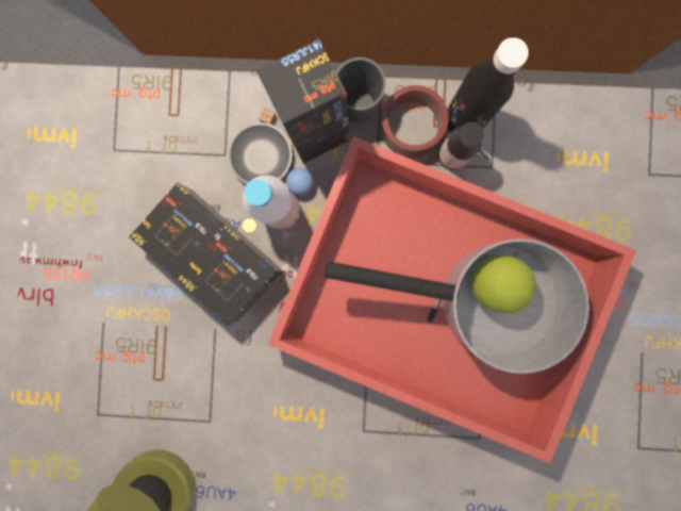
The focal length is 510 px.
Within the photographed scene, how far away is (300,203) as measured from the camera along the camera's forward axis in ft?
2.482

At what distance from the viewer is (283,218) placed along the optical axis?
0.657m

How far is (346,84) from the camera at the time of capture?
71.8 centimetres

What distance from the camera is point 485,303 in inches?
26.86

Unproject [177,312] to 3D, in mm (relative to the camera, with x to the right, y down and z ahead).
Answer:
(-243, 85, 759)

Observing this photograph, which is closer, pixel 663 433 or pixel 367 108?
pixel 367 108

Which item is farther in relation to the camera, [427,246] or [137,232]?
[427,246]

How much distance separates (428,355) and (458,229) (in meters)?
0.188

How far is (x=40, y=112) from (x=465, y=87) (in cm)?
62.4

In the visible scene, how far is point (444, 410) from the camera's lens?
0.670 m

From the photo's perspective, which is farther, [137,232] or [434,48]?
[434,48]

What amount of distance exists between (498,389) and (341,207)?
35.0 centimetres

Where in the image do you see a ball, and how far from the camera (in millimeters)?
[300, 181], 718 millimeters

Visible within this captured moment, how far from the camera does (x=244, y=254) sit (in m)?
0.689

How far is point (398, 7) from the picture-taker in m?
1.165

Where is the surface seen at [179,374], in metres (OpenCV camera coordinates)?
(-0.239, 0.176, 0.757)

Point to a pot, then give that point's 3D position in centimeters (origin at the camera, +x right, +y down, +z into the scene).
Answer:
(493,331), at (22.1, 11.0, 73.7)

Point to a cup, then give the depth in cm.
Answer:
(362, 86), 74.0 cm

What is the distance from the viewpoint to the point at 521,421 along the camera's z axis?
2.418ft

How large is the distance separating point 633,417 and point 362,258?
1.487ft
